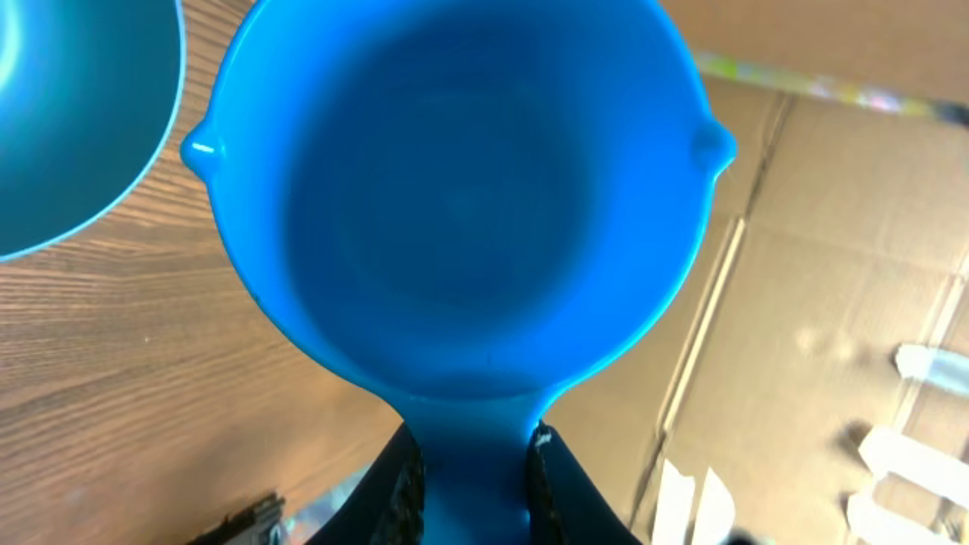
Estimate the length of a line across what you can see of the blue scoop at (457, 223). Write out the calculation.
True size ≈ 8.4 cm
Opposite edges: (218, 80), (641, 334)
Size in the image = √((641 - 218)² + (334 - 80)²) = 493 px
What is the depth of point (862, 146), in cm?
72.8
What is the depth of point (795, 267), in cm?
75.7
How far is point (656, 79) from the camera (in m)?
0.090
